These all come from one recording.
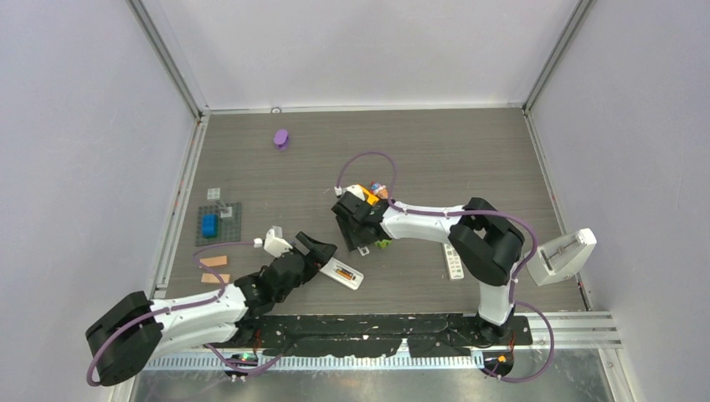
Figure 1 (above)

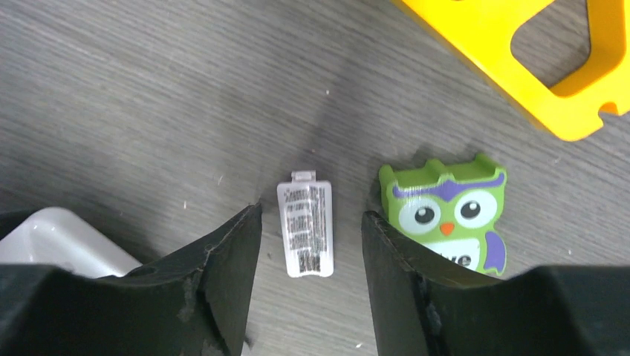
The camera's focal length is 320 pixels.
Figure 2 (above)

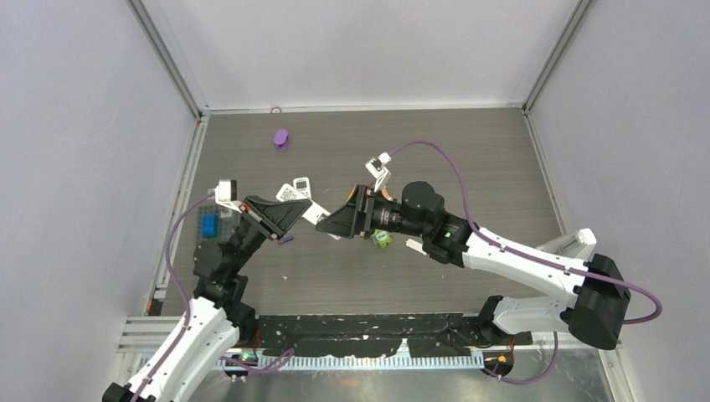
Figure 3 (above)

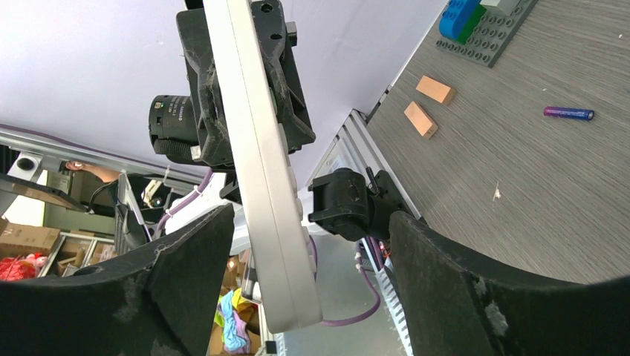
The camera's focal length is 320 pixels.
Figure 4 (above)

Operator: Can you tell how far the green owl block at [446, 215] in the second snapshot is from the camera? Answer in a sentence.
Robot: It's about 5.2 in away.
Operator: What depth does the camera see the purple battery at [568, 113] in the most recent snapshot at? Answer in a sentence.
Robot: The camera is 12.7 in from the purple battery at [568, 113] in the most recent snapshot.
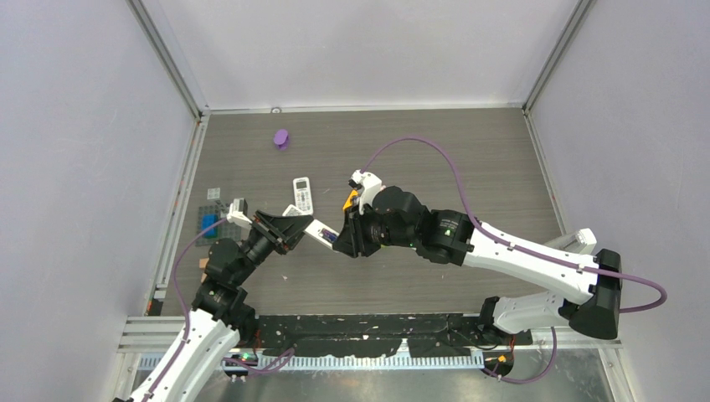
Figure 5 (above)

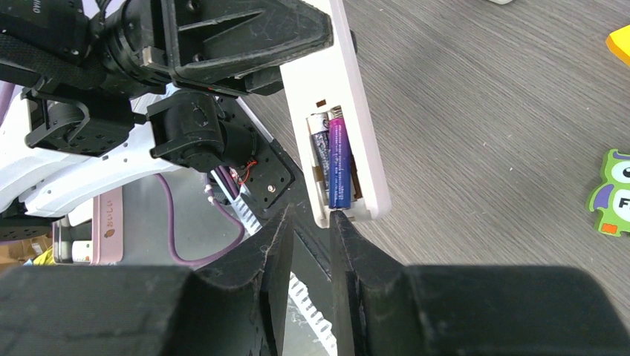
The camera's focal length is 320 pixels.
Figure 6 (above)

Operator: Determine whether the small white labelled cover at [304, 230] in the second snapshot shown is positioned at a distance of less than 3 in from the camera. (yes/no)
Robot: No
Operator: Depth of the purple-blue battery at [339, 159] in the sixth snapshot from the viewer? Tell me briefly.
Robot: 5.9 in, roughly.
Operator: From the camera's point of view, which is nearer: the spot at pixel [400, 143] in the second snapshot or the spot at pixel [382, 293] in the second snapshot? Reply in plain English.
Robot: Going with the spot at pixel [382, 293] in the second snapshot.
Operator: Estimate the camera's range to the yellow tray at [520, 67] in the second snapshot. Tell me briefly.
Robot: Approximately 4.4 in.
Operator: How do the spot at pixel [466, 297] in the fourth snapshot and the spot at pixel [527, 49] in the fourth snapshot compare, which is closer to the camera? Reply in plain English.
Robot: Looks like the spot at pixel [466, 297] in the fourth snapshot.
